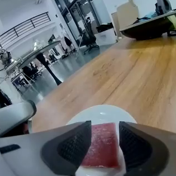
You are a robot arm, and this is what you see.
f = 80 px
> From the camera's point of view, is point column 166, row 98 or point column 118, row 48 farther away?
Point column 118, row 48
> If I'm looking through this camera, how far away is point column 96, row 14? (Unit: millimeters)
3039 mm
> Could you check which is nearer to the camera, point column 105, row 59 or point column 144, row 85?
Point column 144, row 85
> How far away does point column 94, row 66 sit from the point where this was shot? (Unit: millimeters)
388 mm
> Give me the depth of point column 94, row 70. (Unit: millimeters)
350 mm
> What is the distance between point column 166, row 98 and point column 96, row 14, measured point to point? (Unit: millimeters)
4456 mm
